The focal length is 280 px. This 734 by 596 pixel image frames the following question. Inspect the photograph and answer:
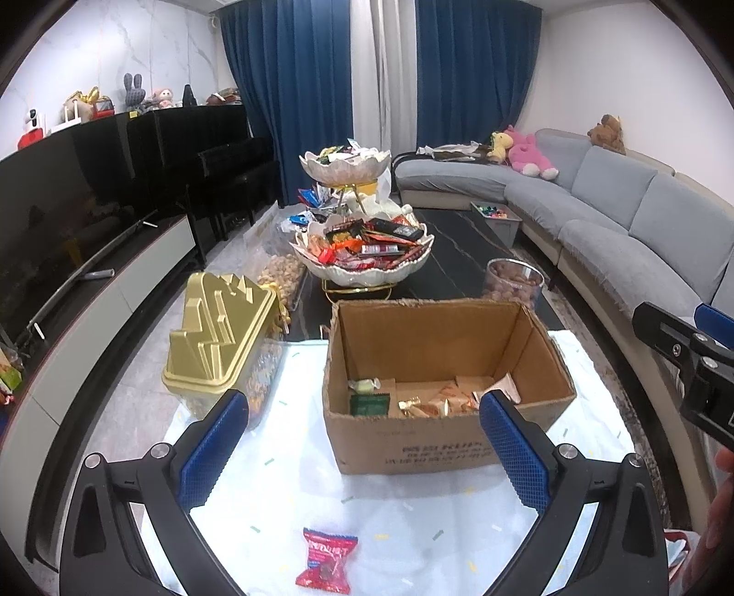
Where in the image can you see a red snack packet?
[326, 563]

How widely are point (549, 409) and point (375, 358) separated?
22.6cm

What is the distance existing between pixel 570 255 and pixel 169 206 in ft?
7.281

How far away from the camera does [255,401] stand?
1.133 feet

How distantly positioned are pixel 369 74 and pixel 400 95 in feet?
1.116

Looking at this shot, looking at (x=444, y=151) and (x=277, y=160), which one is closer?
(x=444, y=151)

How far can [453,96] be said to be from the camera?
1.875 m

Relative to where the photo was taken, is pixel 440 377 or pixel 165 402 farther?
pixel 165 402

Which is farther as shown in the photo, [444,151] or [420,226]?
[444,151]

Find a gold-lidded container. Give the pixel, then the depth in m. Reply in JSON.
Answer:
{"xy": [216, 343], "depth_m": 0.306}

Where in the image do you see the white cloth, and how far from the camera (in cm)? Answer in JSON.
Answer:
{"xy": [403, 514], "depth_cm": 25.6}

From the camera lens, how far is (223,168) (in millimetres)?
1475

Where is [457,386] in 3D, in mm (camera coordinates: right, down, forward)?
(135, 107, 382)

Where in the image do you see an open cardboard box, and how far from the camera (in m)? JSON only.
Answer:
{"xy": [441, 439], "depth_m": 0.226}

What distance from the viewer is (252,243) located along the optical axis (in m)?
0.489

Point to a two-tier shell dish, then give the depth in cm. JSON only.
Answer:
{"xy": [367, 257], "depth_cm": 50.0}

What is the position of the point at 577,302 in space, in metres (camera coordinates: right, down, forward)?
(1.077, -0.046, 1.125)

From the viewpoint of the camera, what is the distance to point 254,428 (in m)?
0.348

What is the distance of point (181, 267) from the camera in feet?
4.444

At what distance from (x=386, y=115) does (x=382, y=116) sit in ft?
0.137

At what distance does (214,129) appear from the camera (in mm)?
1636

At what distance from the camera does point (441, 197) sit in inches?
68.30
